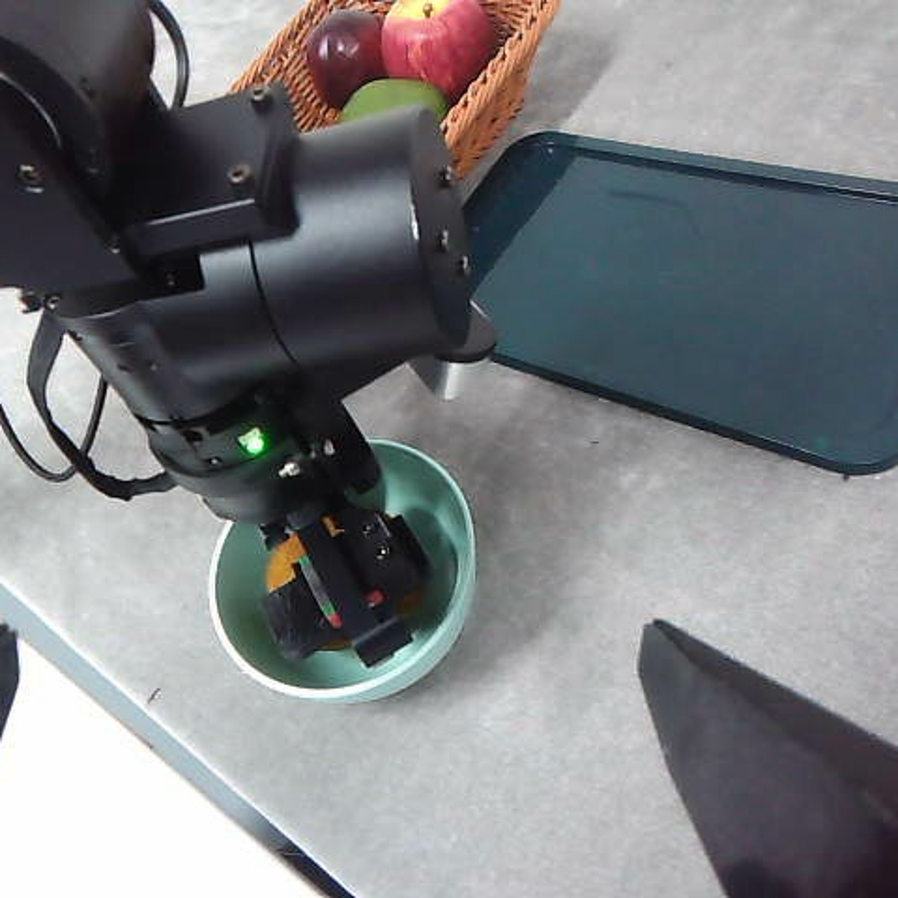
the bowl at [436, 507] forward separation from the jaw tips along the tool axis:
23.8cm
fingertip advance needed to reach the plate at [689, 281]:
33.2cm
required lateral move for the plate at [689, 281]:
right
